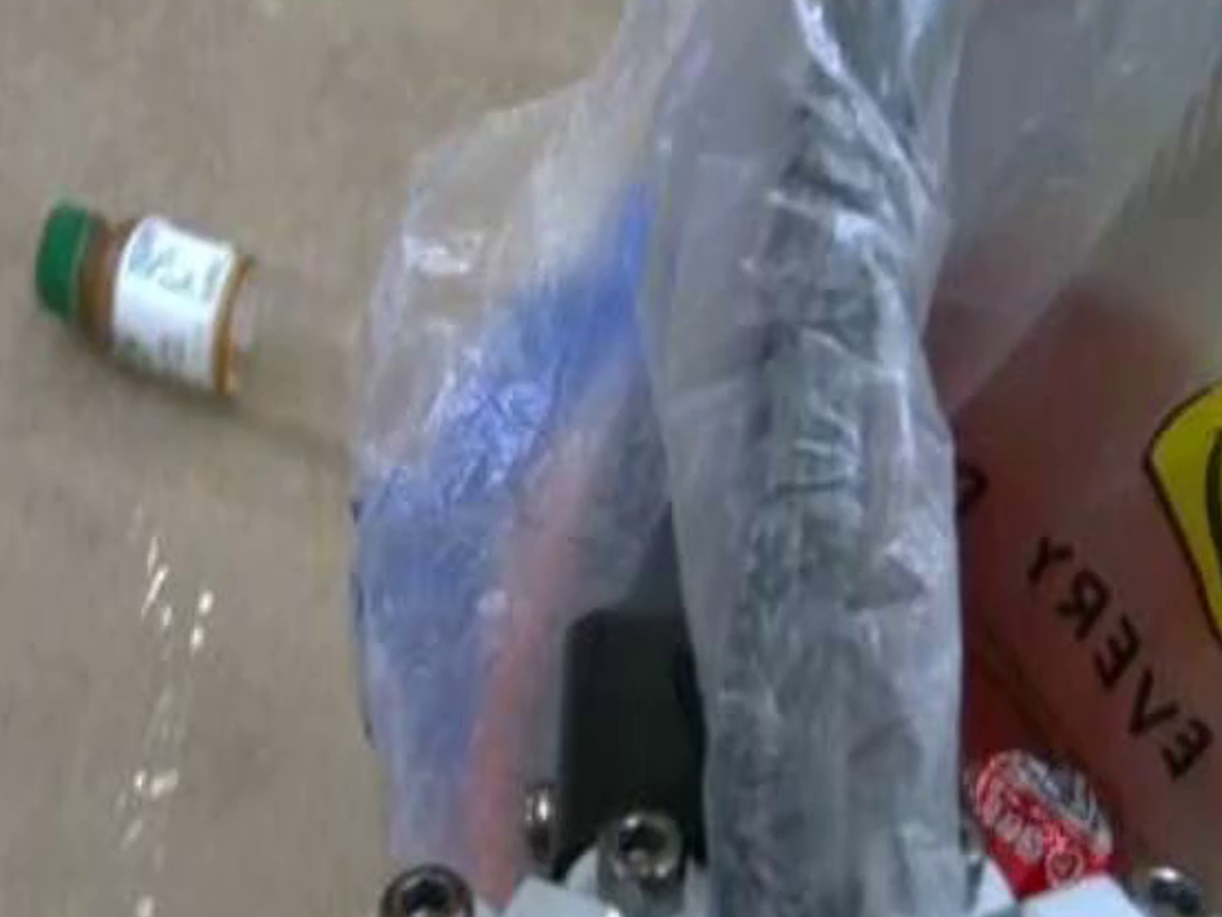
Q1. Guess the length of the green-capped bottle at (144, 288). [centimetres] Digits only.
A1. 9.8

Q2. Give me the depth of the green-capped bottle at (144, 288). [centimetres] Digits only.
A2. 47.8

